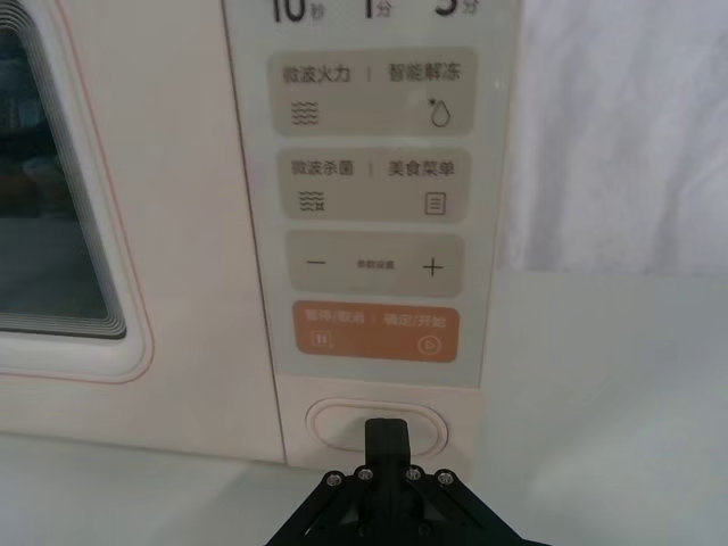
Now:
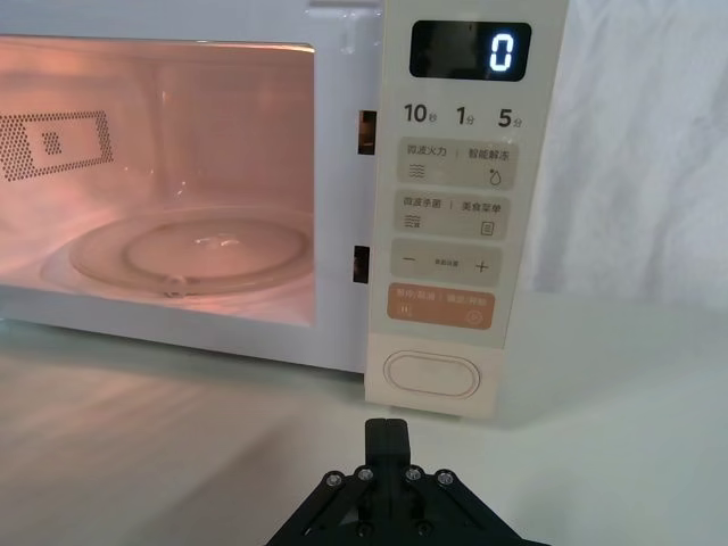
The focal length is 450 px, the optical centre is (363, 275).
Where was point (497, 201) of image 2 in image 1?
[447, 156]
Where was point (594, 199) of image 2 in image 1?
[592, 152]
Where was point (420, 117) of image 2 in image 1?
[295, 13]
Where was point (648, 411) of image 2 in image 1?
[690, 435]
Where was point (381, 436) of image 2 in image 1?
on the gripper
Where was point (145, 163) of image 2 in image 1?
hidden
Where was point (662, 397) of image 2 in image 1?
[705, 411]
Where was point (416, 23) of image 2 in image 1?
out of view
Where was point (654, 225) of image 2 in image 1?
[667, 179]
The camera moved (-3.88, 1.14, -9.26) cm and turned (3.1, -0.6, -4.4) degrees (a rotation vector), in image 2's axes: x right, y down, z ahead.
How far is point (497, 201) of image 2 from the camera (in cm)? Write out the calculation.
In image 1: (447, 156)
Lens distortion: small
With the camera's turn undone = (447, 156) rotated by (-3.1, 0.6, 4.4) degrees = (459, 188)
Parallax in x = 459 - 497 = -38 px
Pixels from centre = 459 - 363 = 96 px
Depth = (focal length * move right - pixels from centre * move ahead) / parallax = (450 * (-3.88) - 96 * (-9.26)) / (-38) = (-1746 - (-888.96)) / (-38) = -857.04 / (-38) = 22.6 cm
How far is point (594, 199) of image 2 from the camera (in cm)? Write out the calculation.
In image 1: (592, 152)
Lens distortion: small
With the camera's turn undone = (592, 152) rotated by (-3.1, 0.6, 4.4) degrees = (603, 195)
Parallax in x = 603 - 594 = 9 px, too small to triangulate
Depth by eye ~ 52.6 cm
